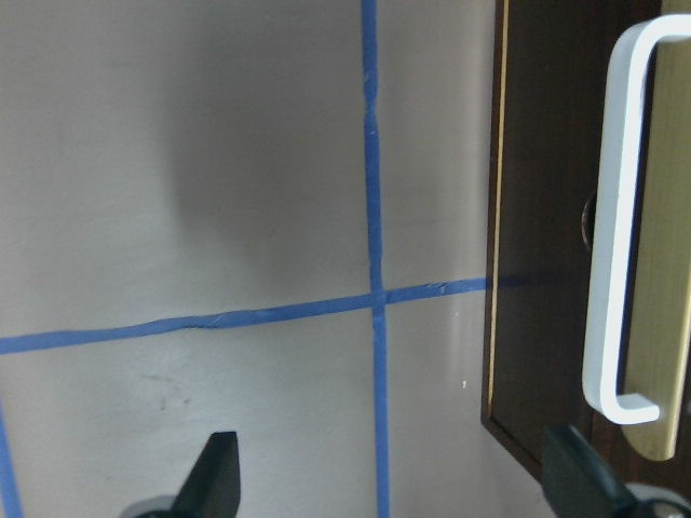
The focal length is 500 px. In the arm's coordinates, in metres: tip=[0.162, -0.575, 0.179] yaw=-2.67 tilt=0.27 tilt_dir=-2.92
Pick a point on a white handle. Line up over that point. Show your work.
White handle: at (629, 409)
Spot straight below the gripper: (297, 300)
Error right in the picture: about 0.120 m
Error up in the picture: about -0.020 m
Picture right, in the arm's axes = (cos(yaw), sin(yaw)) = (cos(-2.67), sin(-2.67)) = (-0.891, -0.454)
Picture up, in the arm's axes = (-sin(yaw), cos(yaw)) = (0.454, -0.891)
Move = error right * picture right + error up * picture up = 0.120 * (-0.891, -0.454) + (-0.020) * (0.454, -0.891) = (-0.116, -0.037) m
New position = tip + move = (0.162, -0.575) + (-0.116, -0.037) = (0.046, -0.612) m
Distance to move = sqrt((-0.116)^2 + (-0.037)^2) = 0.122 m
Already lined up (within 0.02 m)? 0.122 >= 0.02, so no
